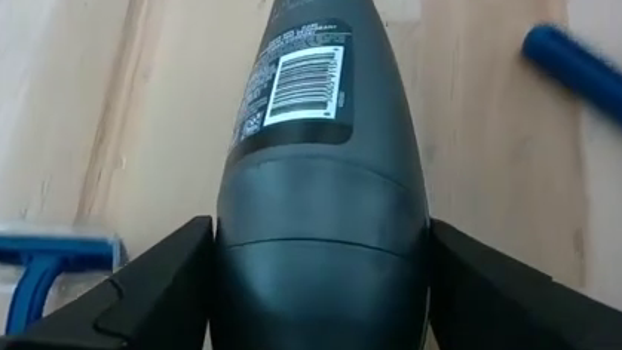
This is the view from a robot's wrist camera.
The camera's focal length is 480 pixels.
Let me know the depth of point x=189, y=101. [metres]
0.153m

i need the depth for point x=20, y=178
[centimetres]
14.7cm

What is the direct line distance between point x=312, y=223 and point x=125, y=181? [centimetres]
8.5cm

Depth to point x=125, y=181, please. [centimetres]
14.5cm

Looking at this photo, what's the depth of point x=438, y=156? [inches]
5.6in

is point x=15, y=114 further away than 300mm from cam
No

